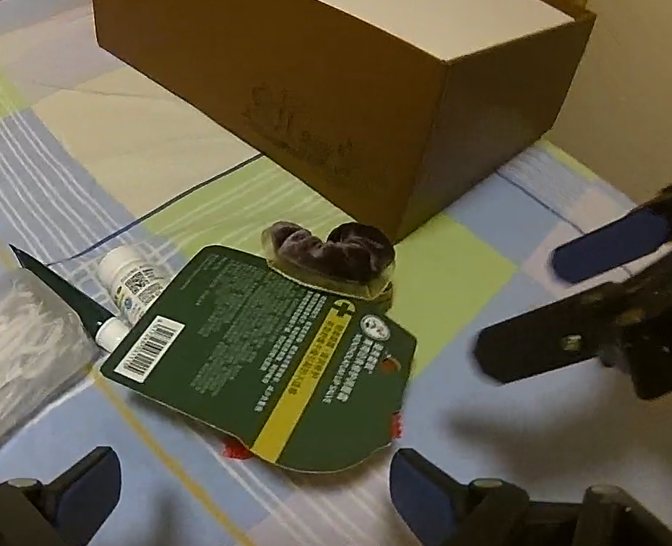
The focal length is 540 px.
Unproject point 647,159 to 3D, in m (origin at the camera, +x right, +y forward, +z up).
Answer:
(0.532, 0.790, 0.200)

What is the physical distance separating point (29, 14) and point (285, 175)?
15.66 inches

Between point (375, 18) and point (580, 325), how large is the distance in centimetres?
46.8

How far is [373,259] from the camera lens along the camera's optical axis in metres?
0.250

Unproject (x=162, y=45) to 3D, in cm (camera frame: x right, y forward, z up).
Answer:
(-12.4, 36.4, 17.4)

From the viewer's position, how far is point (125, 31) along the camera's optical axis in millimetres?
389

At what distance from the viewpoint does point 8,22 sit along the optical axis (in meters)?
0.462

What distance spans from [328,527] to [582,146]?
865mm

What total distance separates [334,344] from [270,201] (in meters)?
0.131

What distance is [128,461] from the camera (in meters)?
0.200

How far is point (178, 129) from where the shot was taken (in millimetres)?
357

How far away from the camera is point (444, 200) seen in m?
0.329

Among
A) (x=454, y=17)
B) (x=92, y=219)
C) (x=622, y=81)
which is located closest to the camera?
(x=92, y=219)

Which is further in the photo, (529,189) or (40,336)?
(529,189)

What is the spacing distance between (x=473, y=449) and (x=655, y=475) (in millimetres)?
114

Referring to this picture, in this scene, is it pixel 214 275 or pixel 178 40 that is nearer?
pixel 214 275

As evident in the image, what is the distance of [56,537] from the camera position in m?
0.069

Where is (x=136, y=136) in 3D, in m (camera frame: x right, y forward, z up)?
(-0.134, 0.345, 0.097)

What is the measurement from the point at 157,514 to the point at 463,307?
0.615 ft

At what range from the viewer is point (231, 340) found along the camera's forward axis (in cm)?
20.6

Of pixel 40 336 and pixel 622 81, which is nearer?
pixel 40 336

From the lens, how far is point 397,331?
234 mm

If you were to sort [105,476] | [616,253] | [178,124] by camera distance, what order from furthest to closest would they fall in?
[178,124], [616,253], [105,476]
